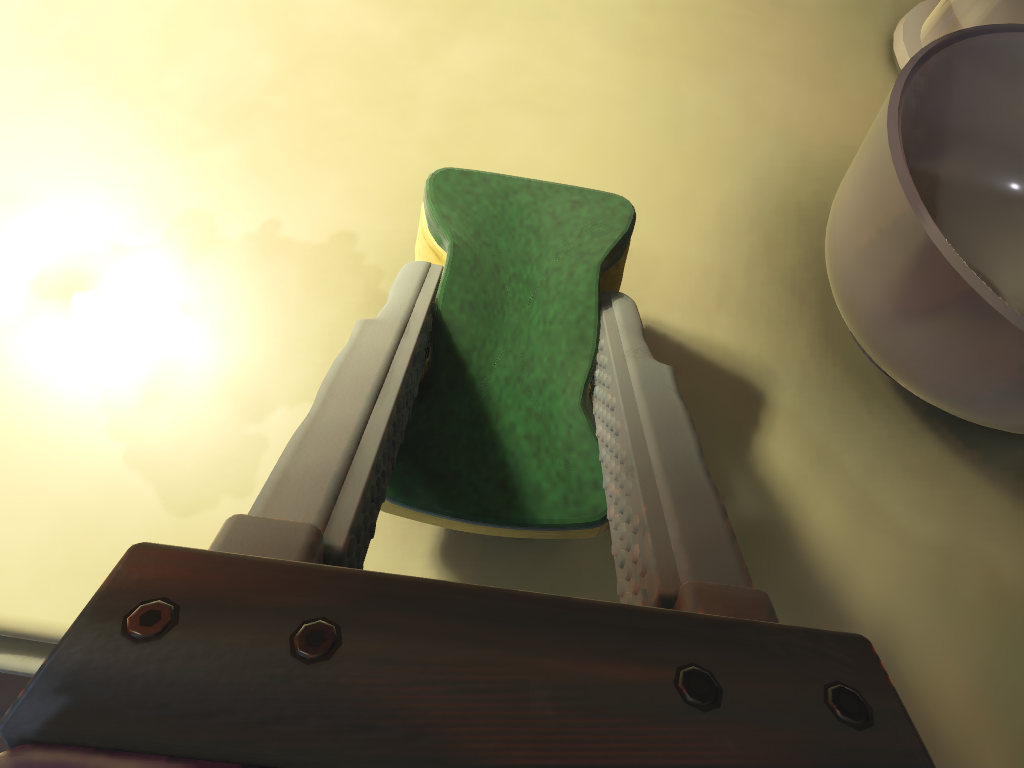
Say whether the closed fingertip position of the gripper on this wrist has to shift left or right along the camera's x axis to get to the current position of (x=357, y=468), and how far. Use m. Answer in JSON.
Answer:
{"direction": "left", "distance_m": 0.025}

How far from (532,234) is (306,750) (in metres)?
0.136

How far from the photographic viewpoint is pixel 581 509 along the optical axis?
0.132 m

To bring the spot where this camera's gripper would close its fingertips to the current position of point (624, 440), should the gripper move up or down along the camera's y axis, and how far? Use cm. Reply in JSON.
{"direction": "down", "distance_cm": 3.3}

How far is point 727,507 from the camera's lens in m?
0.188

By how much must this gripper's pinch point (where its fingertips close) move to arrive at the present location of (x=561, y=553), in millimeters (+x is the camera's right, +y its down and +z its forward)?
(14, 74, 10)

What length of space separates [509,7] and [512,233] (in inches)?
6.82

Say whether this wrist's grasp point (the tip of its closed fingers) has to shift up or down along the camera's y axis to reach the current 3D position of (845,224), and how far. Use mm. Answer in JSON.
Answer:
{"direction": "up", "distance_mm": 27}

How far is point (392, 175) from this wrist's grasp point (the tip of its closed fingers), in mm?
96

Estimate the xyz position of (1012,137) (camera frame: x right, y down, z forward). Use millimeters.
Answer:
(180, -89, 212)

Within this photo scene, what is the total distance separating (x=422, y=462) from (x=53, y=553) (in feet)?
0.375

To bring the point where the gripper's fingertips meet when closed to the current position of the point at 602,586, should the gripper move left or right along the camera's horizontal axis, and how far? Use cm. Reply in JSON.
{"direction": "right", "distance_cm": 2.6}

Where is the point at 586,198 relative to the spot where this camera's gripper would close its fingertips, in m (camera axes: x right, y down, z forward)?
(0.020, -0.030, 0.000)

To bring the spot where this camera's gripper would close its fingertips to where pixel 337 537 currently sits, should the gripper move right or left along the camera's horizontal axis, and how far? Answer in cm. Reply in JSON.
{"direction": "left", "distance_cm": 2.5}

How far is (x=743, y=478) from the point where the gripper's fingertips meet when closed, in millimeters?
95

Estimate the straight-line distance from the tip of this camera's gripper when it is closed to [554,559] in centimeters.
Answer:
7.7

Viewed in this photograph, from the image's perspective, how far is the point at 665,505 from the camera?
0.093 metres

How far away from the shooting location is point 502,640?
0.191ft

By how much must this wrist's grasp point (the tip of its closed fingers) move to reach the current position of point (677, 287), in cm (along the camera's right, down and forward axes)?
(6.1, -1.3, 5.3)

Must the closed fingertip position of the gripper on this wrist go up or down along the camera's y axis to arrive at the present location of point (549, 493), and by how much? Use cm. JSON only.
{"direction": "down", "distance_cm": 4.8}
